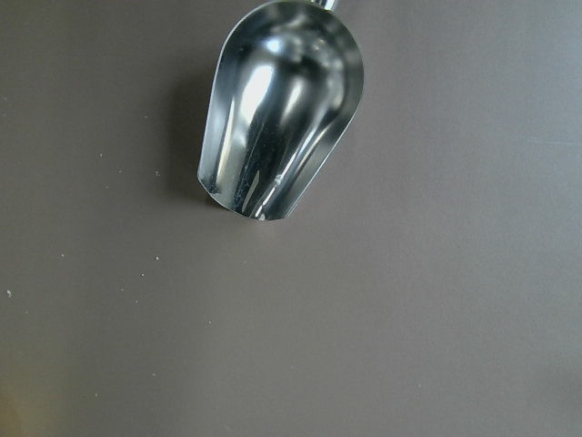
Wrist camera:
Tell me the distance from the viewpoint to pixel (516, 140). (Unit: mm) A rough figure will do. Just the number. 324
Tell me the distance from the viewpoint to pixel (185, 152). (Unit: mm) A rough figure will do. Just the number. 317
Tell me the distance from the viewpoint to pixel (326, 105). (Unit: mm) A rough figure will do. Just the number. 296
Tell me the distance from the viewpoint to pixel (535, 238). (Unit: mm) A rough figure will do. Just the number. 325
